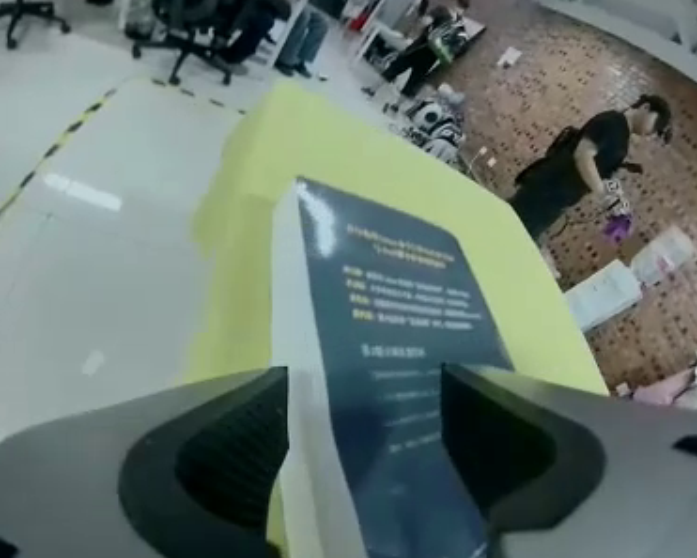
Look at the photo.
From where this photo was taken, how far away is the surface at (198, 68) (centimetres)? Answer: 141
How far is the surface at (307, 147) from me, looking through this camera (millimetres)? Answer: 314
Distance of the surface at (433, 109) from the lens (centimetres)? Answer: 313
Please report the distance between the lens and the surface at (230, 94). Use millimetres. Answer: 1472
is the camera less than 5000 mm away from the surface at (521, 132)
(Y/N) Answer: Y
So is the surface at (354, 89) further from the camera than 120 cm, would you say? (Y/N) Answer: Y
